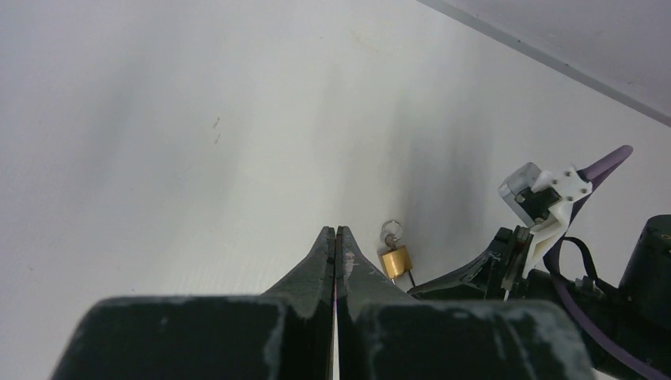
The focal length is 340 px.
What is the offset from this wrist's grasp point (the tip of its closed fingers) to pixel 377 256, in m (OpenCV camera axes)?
(0.041, 0.051, 0.217)

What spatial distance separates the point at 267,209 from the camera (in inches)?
13.32

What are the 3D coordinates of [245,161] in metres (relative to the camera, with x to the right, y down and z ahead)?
(-0.094, -0.029, 0.339)

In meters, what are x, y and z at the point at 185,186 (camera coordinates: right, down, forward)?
(-0.145, -0.004, 0.319)

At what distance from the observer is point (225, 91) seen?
0.343 m

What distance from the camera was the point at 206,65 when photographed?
1.122 ft

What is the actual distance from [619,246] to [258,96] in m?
0.526

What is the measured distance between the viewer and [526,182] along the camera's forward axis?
0.237 m

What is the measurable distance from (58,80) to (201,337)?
1.231 feet

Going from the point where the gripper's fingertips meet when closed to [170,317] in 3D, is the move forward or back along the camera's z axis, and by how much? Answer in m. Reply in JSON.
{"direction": "back", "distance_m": 0.117}

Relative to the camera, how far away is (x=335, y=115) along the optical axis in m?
0.376

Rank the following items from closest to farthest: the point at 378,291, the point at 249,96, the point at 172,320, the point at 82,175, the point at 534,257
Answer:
the point at 172,320 < the point at 378,291 < the point at 534,257 < the point at 82,175 < the point at 249,96

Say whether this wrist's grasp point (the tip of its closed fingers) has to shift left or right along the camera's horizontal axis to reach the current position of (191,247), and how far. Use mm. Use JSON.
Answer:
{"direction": "left", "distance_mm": 136}

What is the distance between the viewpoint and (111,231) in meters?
0.295

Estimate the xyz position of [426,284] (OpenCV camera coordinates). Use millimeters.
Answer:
(85, 93, 340)

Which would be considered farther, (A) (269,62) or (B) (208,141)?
(A) (269,62)

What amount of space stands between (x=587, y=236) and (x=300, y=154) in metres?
0.407

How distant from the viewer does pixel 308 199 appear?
13.90 inches

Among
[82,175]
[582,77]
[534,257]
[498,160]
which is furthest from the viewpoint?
[582,77]

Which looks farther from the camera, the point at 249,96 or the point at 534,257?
the point at 249,96

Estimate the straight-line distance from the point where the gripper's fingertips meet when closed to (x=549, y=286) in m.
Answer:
0.194

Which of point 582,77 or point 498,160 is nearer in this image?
point 498,160

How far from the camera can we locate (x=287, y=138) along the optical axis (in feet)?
1.167

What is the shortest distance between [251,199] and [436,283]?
0.196m

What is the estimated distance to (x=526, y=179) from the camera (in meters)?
0.237

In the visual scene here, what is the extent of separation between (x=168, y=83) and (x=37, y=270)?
0.636 ft

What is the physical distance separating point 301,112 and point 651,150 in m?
0.559
